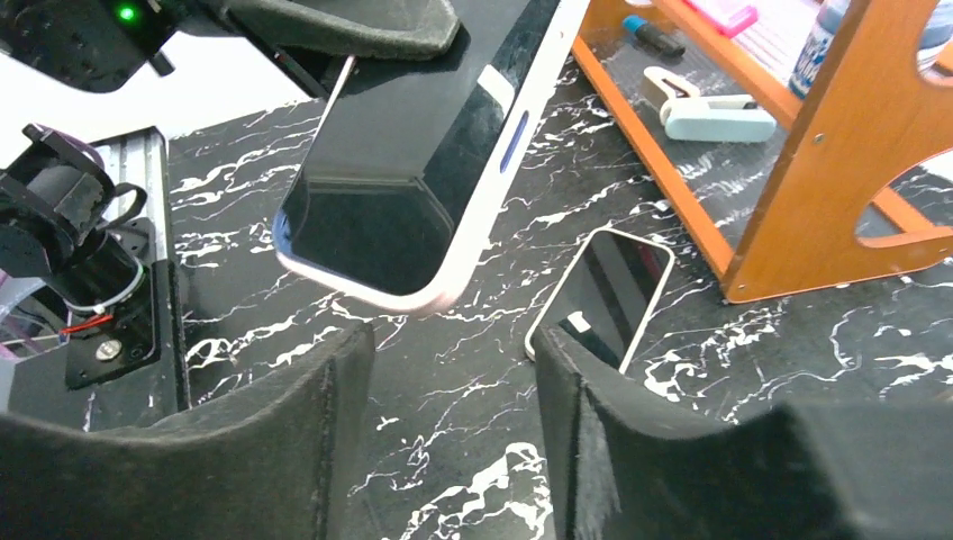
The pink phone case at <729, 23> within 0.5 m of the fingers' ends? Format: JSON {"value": true}
